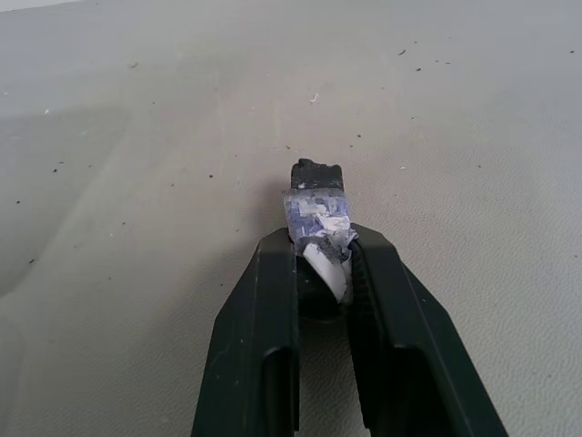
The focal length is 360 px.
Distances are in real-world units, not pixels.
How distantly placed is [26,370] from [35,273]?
3.0 cm

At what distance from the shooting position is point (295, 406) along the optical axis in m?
0.065

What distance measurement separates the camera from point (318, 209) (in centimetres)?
8.8

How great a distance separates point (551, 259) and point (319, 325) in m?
0.068

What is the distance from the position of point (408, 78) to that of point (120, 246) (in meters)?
0.133

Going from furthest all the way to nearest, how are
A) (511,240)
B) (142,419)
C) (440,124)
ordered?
(440,124)
(511,240)
(142,419)

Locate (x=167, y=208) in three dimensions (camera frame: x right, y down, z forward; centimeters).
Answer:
(-3.9, -0.3, 11.8)

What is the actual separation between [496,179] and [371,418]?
89 millimetres

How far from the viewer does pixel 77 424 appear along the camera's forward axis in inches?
3.13

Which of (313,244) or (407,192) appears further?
(407,192)

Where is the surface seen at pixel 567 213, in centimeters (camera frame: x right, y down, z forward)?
(8.6, -0.1, 10.8)

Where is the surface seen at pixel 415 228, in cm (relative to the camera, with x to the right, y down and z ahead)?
(3.9, 0.3, 10.8)

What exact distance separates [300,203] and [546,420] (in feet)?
0.233

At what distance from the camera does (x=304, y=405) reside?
77mm

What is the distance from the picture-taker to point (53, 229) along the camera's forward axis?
0.116 m

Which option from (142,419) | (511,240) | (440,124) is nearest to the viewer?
(142,419)

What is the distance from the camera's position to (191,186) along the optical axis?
4.88 inches

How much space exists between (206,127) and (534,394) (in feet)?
0.432

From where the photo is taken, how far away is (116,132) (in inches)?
5.69

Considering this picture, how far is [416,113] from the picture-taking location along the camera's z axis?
13.9 cm

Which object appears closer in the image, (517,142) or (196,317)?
(196,317)

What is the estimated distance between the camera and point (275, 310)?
6.3 centimetres
